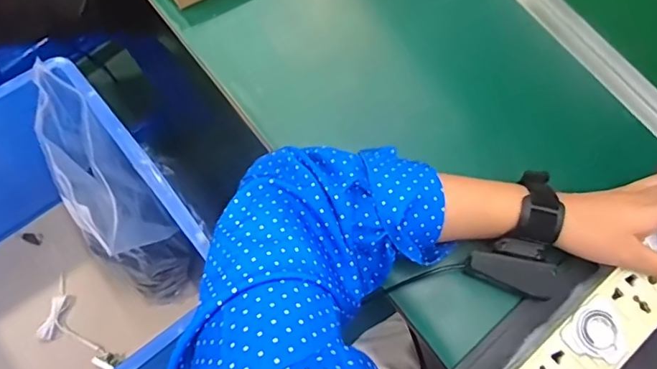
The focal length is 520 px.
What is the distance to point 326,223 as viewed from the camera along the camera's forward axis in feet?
1.25

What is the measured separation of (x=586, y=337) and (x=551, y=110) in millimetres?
242

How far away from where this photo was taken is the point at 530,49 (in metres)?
0.53

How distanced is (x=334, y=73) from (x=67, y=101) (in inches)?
15.52

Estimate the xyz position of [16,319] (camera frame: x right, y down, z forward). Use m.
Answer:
(-0.506, 0.222, 0.900)

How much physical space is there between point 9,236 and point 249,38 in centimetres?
66.6

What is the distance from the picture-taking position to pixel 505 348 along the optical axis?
0.41 meters

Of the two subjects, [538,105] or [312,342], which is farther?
[538,105]

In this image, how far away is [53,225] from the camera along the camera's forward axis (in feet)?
3.11

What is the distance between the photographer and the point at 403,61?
0.56 m

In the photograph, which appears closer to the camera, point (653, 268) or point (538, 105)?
point (653, 268)

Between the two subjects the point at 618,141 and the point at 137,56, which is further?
the point at 137,56

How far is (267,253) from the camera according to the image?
0.33 metres

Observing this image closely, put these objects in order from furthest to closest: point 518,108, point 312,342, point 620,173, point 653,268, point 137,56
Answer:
point 137,56 > point 518,108 > point 620,173 > point 653,268 > point 312,342

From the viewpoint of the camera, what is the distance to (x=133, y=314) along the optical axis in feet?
3.02

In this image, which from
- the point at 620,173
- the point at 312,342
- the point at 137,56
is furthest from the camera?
the point at 137,56

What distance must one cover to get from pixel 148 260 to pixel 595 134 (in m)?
0.63

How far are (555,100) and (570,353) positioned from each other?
259 millimetres

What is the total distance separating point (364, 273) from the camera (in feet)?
1.38

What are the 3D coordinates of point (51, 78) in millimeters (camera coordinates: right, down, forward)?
(-358, -138, 715)

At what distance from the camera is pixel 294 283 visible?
0.31 m

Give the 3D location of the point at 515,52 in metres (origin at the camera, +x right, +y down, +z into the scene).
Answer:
(0.196, -0.138, 0.533)

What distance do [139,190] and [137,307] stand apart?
28.9 cm
